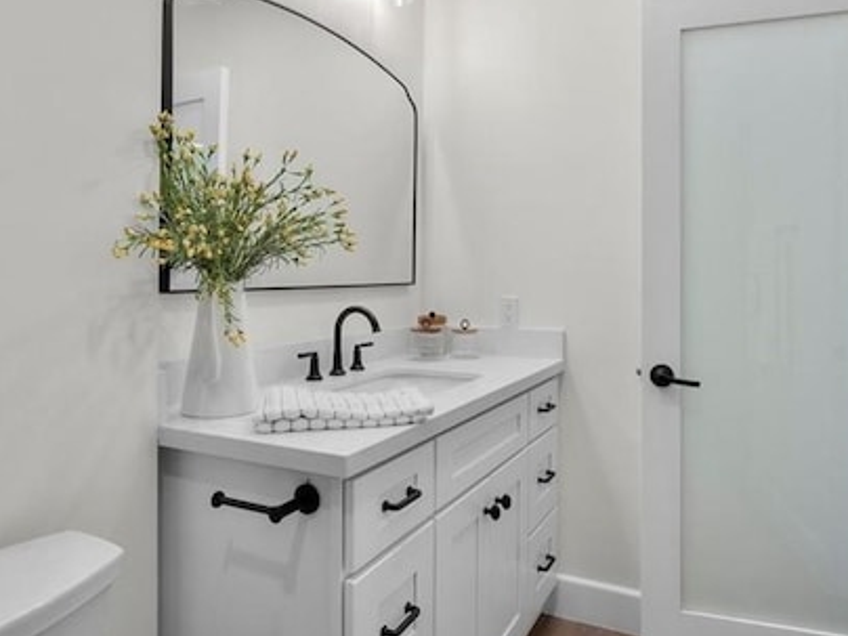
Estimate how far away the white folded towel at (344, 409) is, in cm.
125.4
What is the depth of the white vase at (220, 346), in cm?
132.1
